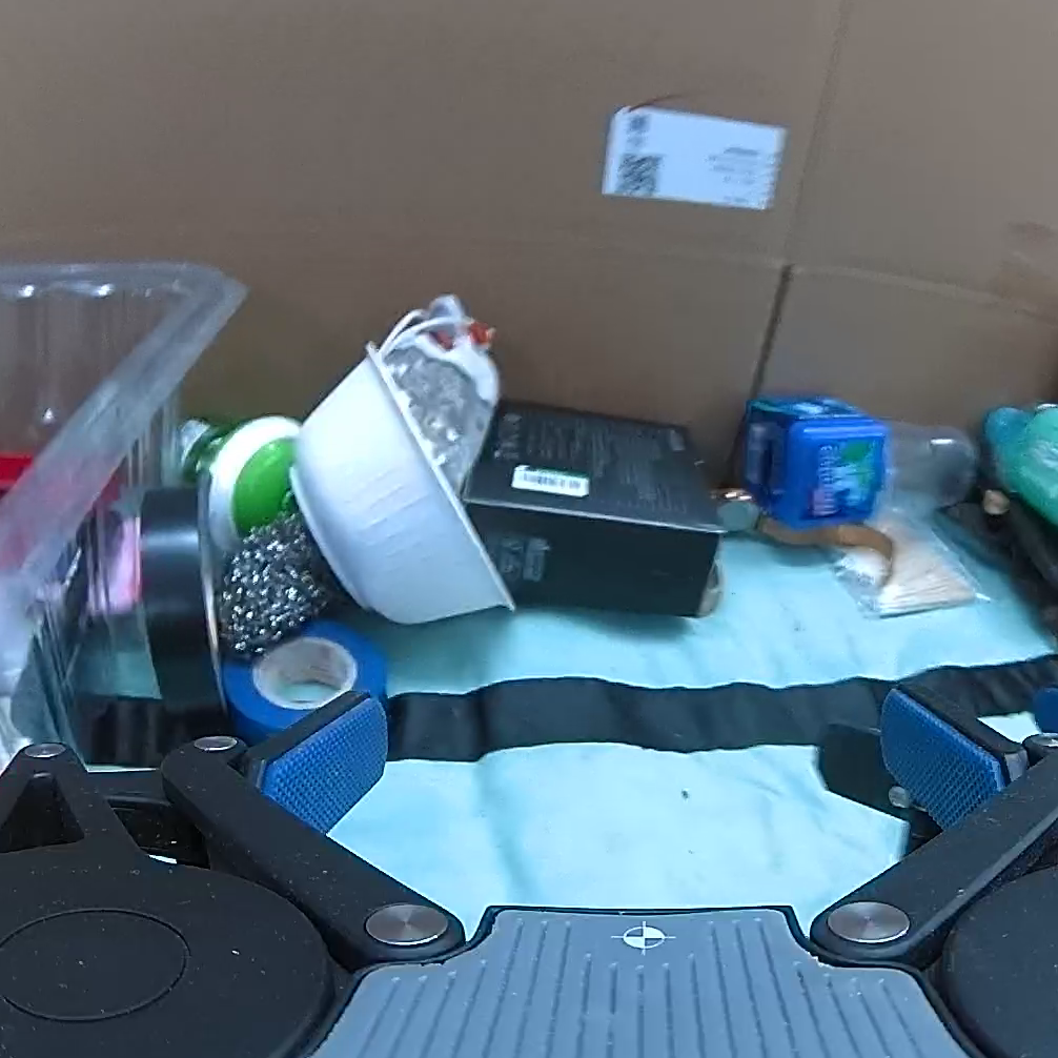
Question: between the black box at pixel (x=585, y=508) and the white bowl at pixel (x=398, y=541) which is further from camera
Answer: the black box

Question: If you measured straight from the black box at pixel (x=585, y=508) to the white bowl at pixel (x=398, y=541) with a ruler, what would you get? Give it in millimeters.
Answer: approx. 77 mm

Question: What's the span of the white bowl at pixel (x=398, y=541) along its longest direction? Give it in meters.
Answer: approx. 0.090 m

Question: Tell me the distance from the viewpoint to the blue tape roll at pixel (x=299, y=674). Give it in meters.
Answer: approx. 0.244 m

